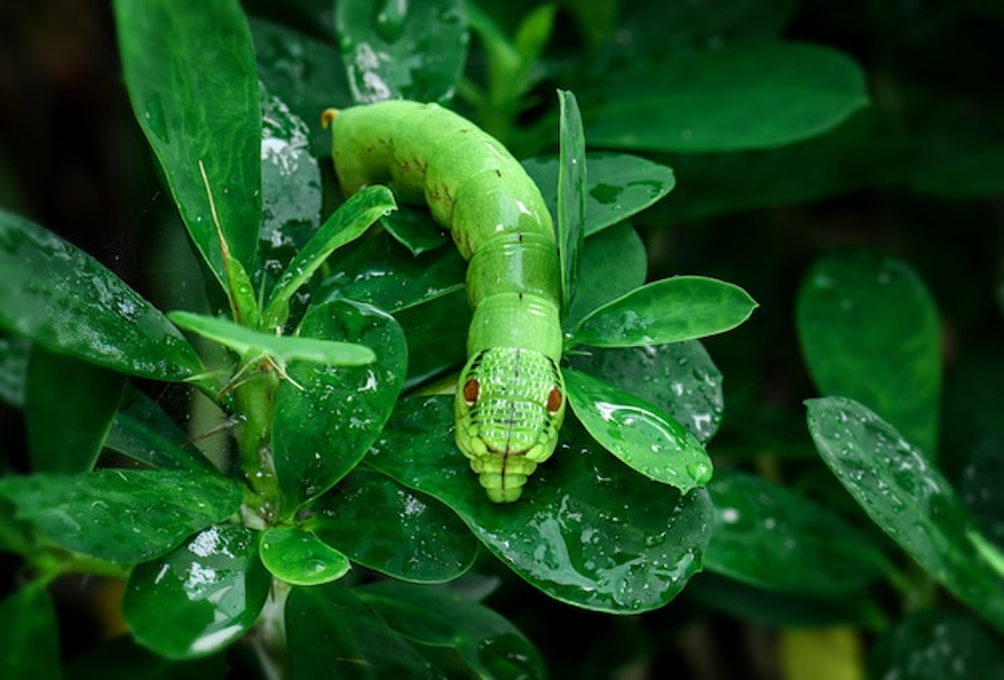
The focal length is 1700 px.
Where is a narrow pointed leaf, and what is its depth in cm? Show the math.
Location: (666, 313)
Edges: (571, 332), (751, 299)
Apparent span = √((751 - 571)² + (332 - 299)²) = 183 px
True span ≈ 2.3 cm
Depth = focal length · true span / apparent span = 1700 · 2.3 / 183 = 21.4 cm
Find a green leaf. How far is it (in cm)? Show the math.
Location: (558, 515)
Edges: (379, 441), (696, 570)
Apparent span = √((696 - 379)² + (570 - 441)²) = 342 px
True span ≈ 4.2 cm
Depth = focal length · true span / apparent span = 1700 · 4.2 / 342 = 20.9 cm
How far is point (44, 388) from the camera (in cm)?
23.8
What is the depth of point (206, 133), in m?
0.22
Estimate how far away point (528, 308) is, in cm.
22.9
